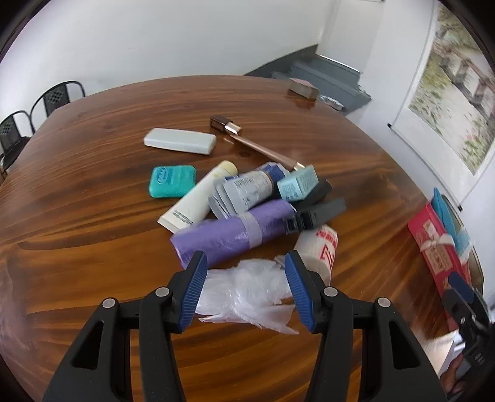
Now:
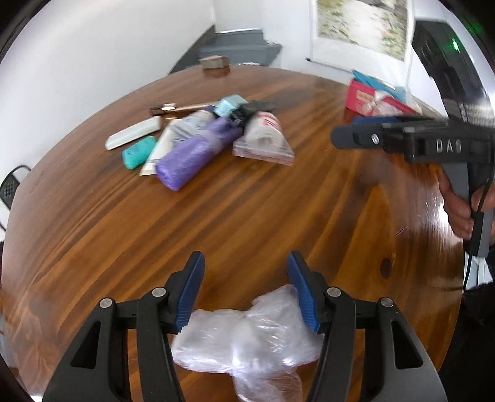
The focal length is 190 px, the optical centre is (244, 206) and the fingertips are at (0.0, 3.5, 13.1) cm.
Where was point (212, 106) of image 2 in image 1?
[278, 169]
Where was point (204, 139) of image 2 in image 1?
[243, 230]
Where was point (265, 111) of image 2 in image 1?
[330, 226]
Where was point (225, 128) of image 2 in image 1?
[275, 224]
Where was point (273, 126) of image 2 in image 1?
[329, 260]
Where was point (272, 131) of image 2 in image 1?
[323, 271]
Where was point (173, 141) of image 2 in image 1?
[211, 199]
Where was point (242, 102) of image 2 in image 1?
[312, 190]
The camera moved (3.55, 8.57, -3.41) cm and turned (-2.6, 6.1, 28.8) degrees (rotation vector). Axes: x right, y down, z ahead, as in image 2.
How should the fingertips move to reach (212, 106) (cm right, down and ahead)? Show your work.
Same point in image 1: (278, 169)
Lens distortion: too large to triangulate
Depth ≈ 24.6 cm
Right of the camera ≈ -4.7 cm
Down from the camera ≈ -14.6 cm
Offset = (right, down, depth) − fingertips = (-4.7, -14.6, 24.6) − (0.0, 3.5, 13.1) = (-4.7, -18.1, 11.5) cm
Between the fingers? no
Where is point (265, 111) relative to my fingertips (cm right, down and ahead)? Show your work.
Same point in image 1: (330, 226)
Lens distortion: too large to triangulate
Depth ≈ 21.8 cm
Right of the camera ≈ 2.7 cm
Down from the camera ≈ -12.0 cm
Offset = (right, down, depth) − fingertips = (2.7, -12.0, 21.8) − (0.0, 3.5, 13.1) = (2.7, -15.5, 8.7) cm
Between the fingers? no
